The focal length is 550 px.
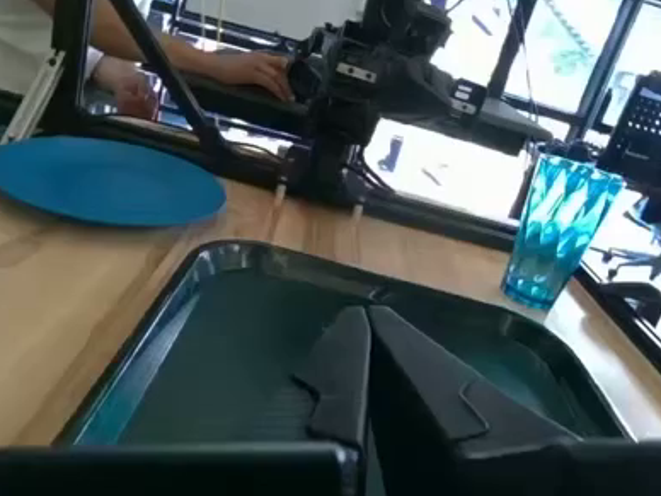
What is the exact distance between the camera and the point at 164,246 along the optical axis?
1.701 feet

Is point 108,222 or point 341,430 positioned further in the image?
point 108,222

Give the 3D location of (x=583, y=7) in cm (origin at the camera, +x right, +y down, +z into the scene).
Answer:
(156.9, -149.3, 343.9)

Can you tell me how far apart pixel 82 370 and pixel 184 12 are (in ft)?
9.98

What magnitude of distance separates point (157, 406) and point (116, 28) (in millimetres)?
582

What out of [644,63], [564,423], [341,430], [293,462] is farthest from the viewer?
[644,63]

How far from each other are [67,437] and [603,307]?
0.62 meters

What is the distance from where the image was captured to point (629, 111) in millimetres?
2200

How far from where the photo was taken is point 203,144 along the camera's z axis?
0.74 m

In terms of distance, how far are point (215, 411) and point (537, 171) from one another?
0.43 m

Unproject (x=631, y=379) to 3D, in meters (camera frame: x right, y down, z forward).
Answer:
(0.284, 0.124, 0.534)

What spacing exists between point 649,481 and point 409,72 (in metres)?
0.54

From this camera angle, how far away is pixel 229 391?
1.171 feet

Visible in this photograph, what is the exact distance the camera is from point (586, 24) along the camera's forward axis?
3468 mm

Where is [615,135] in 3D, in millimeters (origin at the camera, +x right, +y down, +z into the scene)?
(1146, -453, 2245)

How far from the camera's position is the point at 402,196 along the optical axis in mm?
800

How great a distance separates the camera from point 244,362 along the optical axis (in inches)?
15.28

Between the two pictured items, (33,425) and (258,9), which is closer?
(33,425)

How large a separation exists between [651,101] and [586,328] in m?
1.95

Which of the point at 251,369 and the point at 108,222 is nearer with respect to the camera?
the point at 251,369

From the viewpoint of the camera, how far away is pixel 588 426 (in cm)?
42.9

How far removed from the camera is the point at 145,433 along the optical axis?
30.4 centimetres

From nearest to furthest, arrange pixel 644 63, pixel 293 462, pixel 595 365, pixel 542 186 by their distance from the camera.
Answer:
pixel 293 462, pixel 595 365, pixel 542 186, pixel 644 63
